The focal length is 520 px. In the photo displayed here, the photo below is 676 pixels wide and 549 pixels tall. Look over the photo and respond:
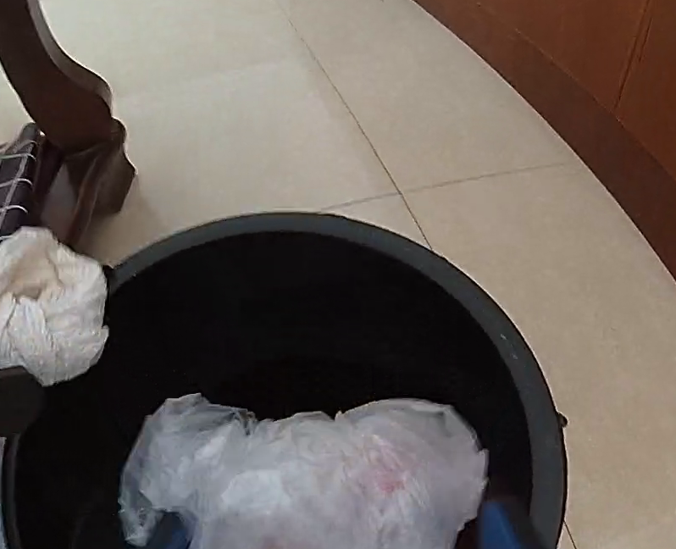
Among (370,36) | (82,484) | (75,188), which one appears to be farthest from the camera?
(370,36)

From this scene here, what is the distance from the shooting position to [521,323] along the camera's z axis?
505 millimetres

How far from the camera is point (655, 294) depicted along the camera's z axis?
1.713ft

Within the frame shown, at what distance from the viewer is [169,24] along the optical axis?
107.6 cm

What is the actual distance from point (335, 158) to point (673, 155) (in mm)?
419

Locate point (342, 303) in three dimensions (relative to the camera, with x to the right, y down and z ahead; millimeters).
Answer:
(3, 16, 287)

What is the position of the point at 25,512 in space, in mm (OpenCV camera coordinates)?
(-138, 97, 180)

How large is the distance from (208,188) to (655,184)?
0.55 metres

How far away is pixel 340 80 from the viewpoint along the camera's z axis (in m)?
0.82

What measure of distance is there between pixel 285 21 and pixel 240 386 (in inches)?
35.55

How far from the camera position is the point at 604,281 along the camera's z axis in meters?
0.54

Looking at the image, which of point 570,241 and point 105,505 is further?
point 570,241

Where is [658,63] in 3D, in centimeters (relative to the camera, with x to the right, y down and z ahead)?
(34.1, -24.7, 45.6)

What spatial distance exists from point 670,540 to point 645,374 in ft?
0.57

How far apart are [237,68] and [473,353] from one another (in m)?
0.80

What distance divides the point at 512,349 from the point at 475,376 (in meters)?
0.03

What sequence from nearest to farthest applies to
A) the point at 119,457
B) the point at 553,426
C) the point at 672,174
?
1. the point at 553,426
2. the point at 119,457
3. the point at 672,174

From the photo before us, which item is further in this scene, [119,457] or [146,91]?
[146,91]

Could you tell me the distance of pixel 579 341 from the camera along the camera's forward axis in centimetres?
48.8

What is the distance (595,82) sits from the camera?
577 millimetres

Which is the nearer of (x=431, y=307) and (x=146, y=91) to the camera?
(x=431, y=307)

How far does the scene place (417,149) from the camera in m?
0.69

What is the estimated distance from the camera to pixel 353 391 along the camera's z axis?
345 millimetres
